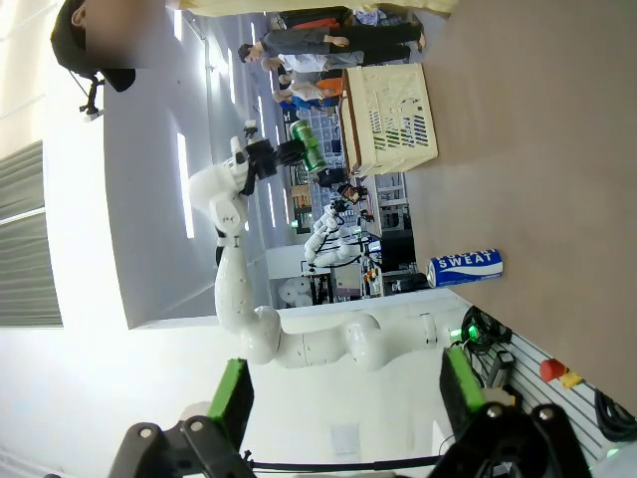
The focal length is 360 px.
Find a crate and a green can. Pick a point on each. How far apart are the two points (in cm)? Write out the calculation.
Crate: pixel (385, 97), depth ≈ 80.1 cm
Green can: pixel (302, 131), depth ≈ 84.8 cm
Difference in the image plane ≈ 21.4 cm
Depth difference = 84.8 - 80.1 = 4.7 cm
Straight-line distance = √(difference in the image plane² + depth difference²) = √(21.4² + 4.7²) = 21.9 cm
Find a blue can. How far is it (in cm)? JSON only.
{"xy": [448, 271], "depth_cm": 56.0}
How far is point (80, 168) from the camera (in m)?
2.193
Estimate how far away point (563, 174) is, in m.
0.343
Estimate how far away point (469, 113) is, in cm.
58.7
